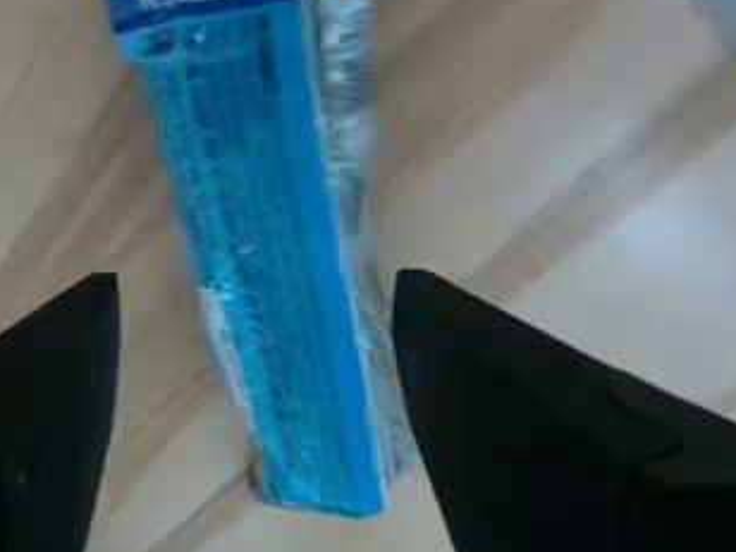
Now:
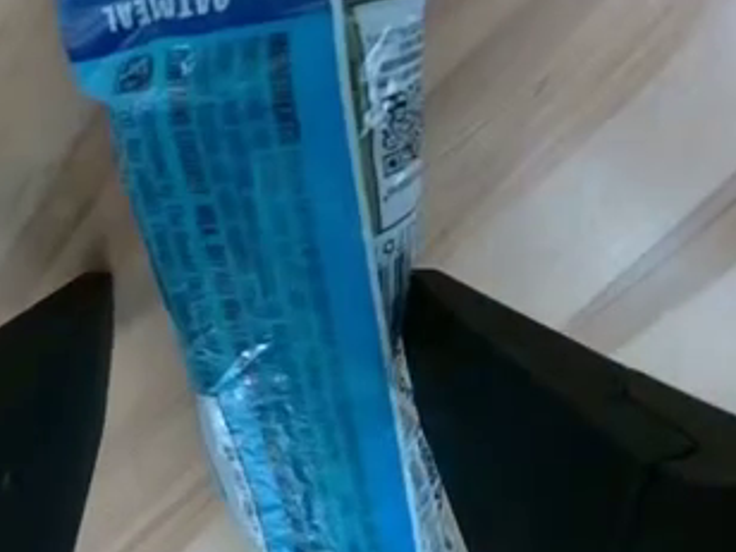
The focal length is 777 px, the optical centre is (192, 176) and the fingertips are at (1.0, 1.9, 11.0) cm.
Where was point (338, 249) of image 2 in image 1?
[305, 172]
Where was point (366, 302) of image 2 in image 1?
[327, 213]
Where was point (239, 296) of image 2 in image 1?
[234, 207]
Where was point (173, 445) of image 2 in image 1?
[181, 335]
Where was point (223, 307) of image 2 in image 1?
[222, 214]
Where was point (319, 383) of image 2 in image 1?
[292, 277]
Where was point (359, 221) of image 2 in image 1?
[320, 151]
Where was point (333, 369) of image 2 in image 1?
[303, 265]
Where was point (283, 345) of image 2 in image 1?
[267, 245]
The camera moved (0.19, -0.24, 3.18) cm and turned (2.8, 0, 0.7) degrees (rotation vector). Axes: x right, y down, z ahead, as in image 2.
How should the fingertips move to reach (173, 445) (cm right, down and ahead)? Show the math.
In image 1: (181, 335)
Lens distortion: small
Corrected for the turn = (181, 335) rotated by (-2.8, 0, -0.7) degrees = (183, 375)
Disparity in y = 375 − 445 = -70 px
Pixels from centre = 375 − 176 = 199 px
Depth = (focal length × move down − pixels from centre × move ahead) / disparity = (777 × (-0.24) − 199 × 3.18) / (-70) = (-186.48 − 632.82) / (-70) = -819.3 / (-70) = 11.7 cm
Right of the camera = (x − centre x) × depth / focal length = (173 − 192) × 11.7 / 777 = -0.3 cm
Down from the camera = (y − centre y) × depth / focal length = (445 − 176) × 11.7 / 777 = 4.1 cm
Offset = (right, down, depth) − fingertips = (-0.3, 4.1, 11.7) − (1.0, 1.9, 11.0) = (-1.3, 2.2, 0.7) cm
Is that point where the fingertips would close? no
